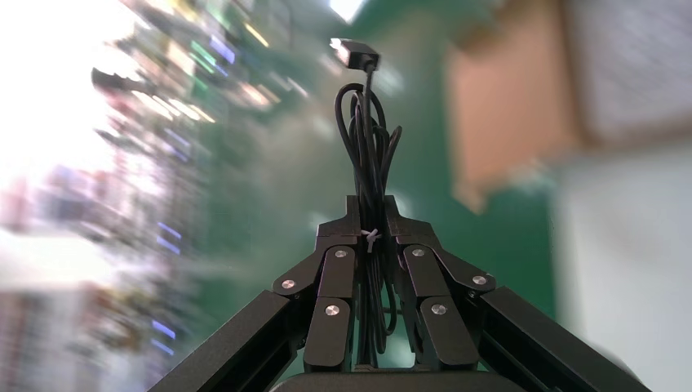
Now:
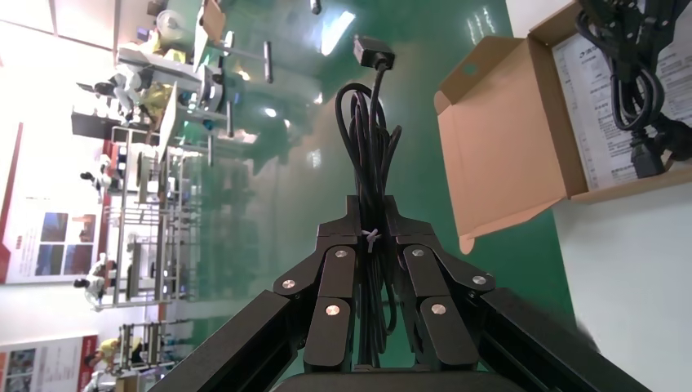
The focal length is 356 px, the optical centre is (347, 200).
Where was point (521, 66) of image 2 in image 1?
[534, 11]
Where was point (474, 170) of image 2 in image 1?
[479, 122]
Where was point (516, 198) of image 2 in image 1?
[517, 148]
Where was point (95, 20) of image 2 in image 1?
out of view
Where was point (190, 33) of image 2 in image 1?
out of view
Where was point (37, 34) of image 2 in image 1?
out of view
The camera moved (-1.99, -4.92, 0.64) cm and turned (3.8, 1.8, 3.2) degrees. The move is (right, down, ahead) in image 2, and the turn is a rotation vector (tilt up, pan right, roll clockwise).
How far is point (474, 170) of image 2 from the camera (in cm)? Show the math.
Same point in image 1: (479, 122)
Lens distortion: small
With the camera's turn undone = (479, 122) rotated by (-3.8, -1.8, -3.2) degrees = (461, 140)
Parallax in y = 140 - 170 = -30 px
Pixels from centre = 140 - 200 = -60 px
Depth = (focal length · move down - pixels from centre · move ahead) / parallax = (356 · (-4.92) - (-60) · 0.64) / (-30) = (-1751.52 - (-38.4)) / (-30) = -1713.12 / (-30) = 57.1 cm
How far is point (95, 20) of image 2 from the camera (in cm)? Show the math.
Same point in image 1: out of view, so can't triangulate
Depth ≈ 468.4 cm
